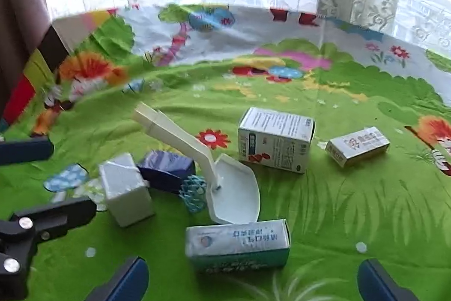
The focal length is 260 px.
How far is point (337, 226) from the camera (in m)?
0.216
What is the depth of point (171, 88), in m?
0.359
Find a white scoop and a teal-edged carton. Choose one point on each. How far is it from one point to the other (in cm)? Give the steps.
White scoop: at (207, 169), depth ~ 19.1 cm
Teal-edged carton: at (237, 246), depth ~ 16.9 cm
Offset in the image plane ~ 5.6 cm
Depth offset = 19.1 - 16.9 = 2.2 cm
Straight-line distance = sqrt(offset in the image plane**2 + depth offset**2) = sqrt(5.6**2 + 2.2**2) = 6.0 cm
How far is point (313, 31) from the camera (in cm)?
45.7
